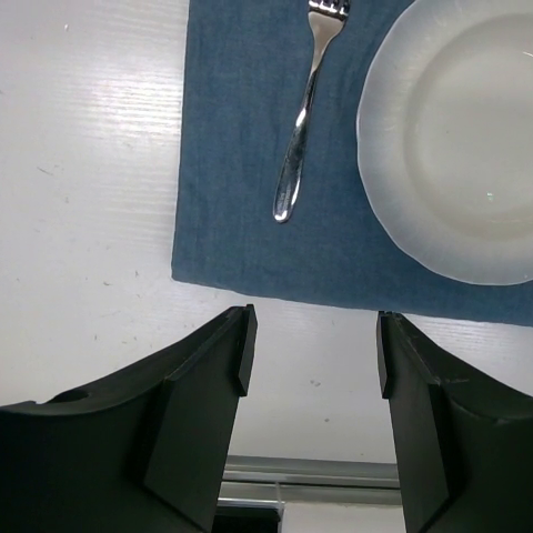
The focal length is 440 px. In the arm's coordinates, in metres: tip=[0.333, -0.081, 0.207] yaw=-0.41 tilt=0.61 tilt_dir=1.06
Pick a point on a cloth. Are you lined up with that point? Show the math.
Cloth: pixel (332, 258)
Going straight down, the gripper lands at: (306, 224)
Error right in the picture ≈ 0.020 m
Error up in the picture ≈ -0.026 m
Picture right, in the arm's axes = (cos(yaw), sin(yaw)) = (cos(-0.41), sin(-0.41)) = (0.917, -0.399)
Picture up, in the arm's axes = (-sin(yaw), cos(yaw)) = (0.399, 0.917)
Move = error right × picture right + error up × picture up = 0.020 × (0.917, -0.399) + (-0.026) × (0.399, 0.917) = (0.008, -0.032) m
New position = tip + move = (0.333, -0.081) + (0.008, -0.032) = (0.341, -0.113) m
Length of the move = √(0.008² + (-0.032)²) = 0.033 m
Lined up (within 0.02 m)? 0.033 ≥ 0.02, so no
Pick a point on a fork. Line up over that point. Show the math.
Fork: pixel (324, 19)
Going straight down, the gripper lands at: (306, 224)
Error right in the picture ≈ 0.014 m
Error up in the picture ≈ 0.138 m
Picture right, in the arm's axes = (cos(yaw), sin(yaw)) = (cos(-0.41), sin(-0.41)) = (0.917, -0.399)
Picture up, in the arm's axes = (-sin(yaw), cos(yaw)) = (0.399, 0.917)
Move = error right × picture right + error up × picture up = 0.014 × (0.917, -0.399) + 0.138 × (0.399, 0.917) = (0.068, 0.121) m
New position = tip + move = (0.333, -0.081) + (0.068, 0.121) = (0.401, 0.040) m
Length of the move = √(0.068² + 0.121²) = 0.139 m
Lined up to begin with (within 0.02 m)? 0.139 ≥ 0.02, so no
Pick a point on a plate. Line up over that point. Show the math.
Plate: pixel (514, 117)
Going straight down, the gripper lands at: (306, 224)
Error right in the picture ≈ 0.150 m
Error up in the picture ≈ 0.078 m
Picture right, in the arm's axes = (cos(yaw), sin(yaw)) = (cos(-0.41), sin(-0.41)) = (0.917, -0.399)
Picture up, in the arm's axes = (-sin(yaw), cos(yaw)) = (0.399, 0.917)
Move = error right × picture right + error up × picture up = 0.150 × (0.917, -0.399) + 0.078 × (0.399, 0.917) = (0.169, 0.012) m
New position = tip + move = (0.333, -0.081) + (0.169, 0.012) = (0.502, -0.069) m
Length of the move = √(0.169² + 0.012²) = 0.169 m
Lined up to begin with (within 0.02 m)? 0.169 ≥ 0.02, so no
